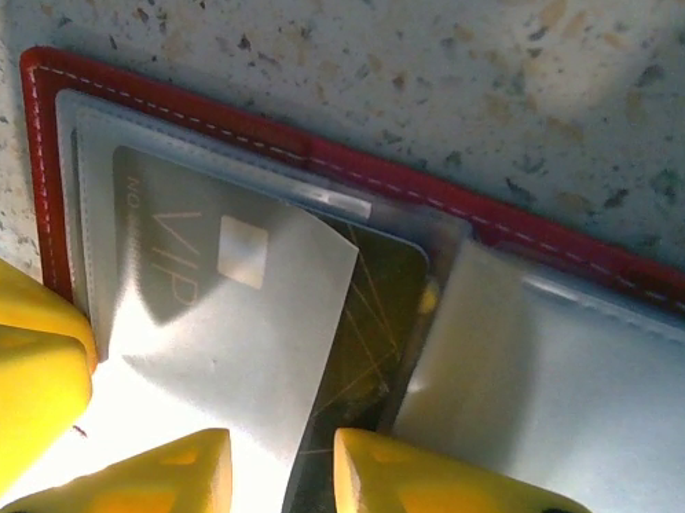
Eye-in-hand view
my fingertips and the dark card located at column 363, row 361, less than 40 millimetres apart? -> Yep.
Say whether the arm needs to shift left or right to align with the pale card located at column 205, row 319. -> Left.
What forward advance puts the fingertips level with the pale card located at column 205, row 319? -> 2 centimetres.
